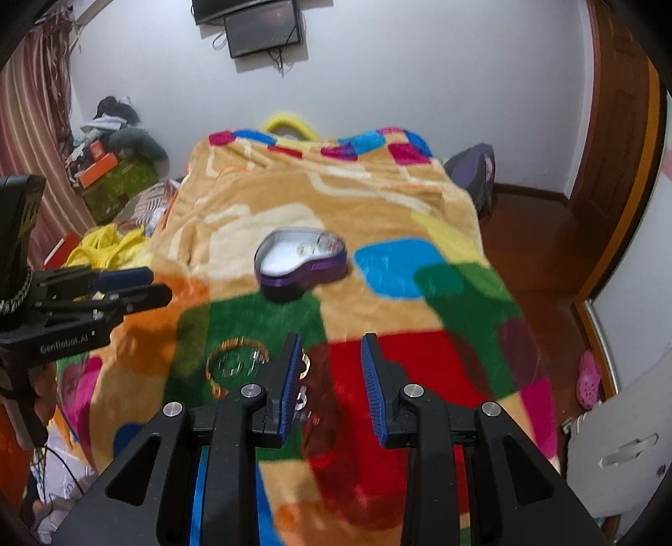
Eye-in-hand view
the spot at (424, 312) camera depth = 23 cm.
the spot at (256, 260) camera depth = 26 cm.
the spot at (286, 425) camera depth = 7 cm.
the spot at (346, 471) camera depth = 14 cm.
